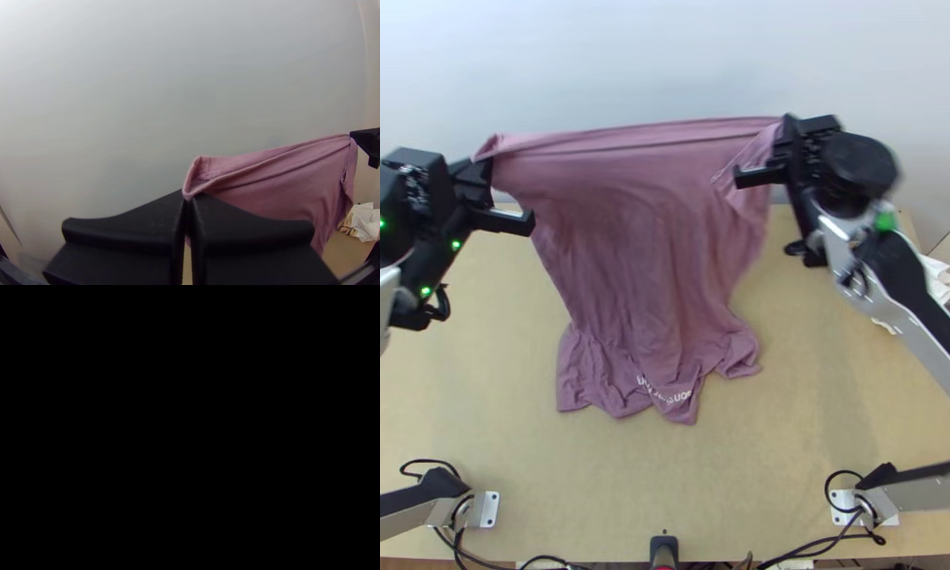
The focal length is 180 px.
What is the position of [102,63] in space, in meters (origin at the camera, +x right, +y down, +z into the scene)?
(-0.202, -0.183, 0.357)

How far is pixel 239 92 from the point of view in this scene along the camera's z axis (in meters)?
0.45

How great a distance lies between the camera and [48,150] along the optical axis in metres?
0.41

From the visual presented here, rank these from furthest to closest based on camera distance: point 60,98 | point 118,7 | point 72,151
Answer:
point 72,151 > point 60,98 > point 118,7

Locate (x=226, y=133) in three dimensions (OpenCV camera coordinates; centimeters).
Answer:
(9.7, -2.4, 48.3)

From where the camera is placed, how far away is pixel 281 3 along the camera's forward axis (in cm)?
36.7

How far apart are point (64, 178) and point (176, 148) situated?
0.35 metres

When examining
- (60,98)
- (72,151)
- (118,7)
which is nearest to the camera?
(118,7)

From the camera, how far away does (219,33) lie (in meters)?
0.39

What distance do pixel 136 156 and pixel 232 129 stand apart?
26.6 cm

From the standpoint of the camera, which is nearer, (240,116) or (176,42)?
(176,42)

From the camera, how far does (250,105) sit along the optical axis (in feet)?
1.53

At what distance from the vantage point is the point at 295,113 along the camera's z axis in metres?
0.50

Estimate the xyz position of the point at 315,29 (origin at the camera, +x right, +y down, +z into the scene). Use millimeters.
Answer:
(422, -382, 408)

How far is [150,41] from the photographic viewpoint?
364 mm

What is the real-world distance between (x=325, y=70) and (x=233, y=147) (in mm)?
450

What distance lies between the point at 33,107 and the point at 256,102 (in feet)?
2.04

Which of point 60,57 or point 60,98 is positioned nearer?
point 60,57

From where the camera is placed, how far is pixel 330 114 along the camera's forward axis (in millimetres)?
528

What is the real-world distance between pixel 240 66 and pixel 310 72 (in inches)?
10.42

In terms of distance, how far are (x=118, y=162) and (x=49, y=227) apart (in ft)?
1.44

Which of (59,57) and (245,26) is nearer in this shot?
(59,57)

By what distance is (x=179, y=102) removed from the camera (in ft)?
1.45
